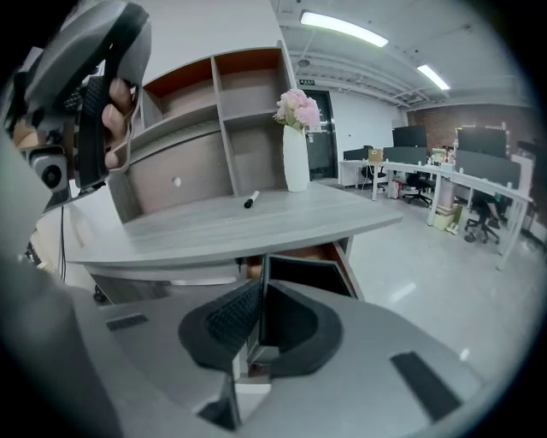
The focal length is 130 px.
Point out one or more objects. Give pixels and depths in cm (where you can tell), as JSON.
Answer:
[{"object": "drawer", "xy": [323, 251]}, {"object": "marker", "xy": [249, 200], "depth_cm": 31.7}]

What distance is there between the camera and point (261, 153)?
511mm

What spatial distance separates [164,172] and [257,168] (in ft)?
1.467

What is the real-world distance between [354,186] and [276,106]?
349.1cm

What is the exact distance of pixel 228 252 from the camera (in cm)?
14.5

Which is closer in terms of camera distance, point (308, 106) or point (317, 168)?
point (308, 106)

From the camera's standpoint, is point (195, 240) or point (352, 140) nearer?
point (195, 240)

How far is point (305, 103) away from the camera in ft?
0.903

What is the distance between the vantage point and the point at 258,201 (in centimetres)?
34.9

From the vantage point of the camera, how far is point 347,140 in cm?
262.7

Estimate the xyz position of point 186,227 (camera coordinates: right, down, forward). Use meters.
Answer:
(-0.169, 0.020, 0.236)

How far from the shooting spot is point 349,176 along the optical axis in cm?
295.8

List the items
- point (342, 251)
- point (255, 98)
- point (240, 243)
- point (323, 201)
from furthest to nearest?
point (255, 98), point (323, 201), point (342, 251), point (240, 243)

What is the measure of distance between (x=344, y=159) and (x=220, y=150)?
317.4 cm

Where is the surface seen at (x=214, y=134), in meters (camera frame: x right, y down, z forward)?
(-0.231, -0.348, 0.457)

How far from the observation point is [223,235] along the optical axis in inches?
7.28

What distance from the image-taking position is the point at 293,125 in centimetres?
31.2

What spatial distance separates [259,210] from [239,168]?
0.343 meters
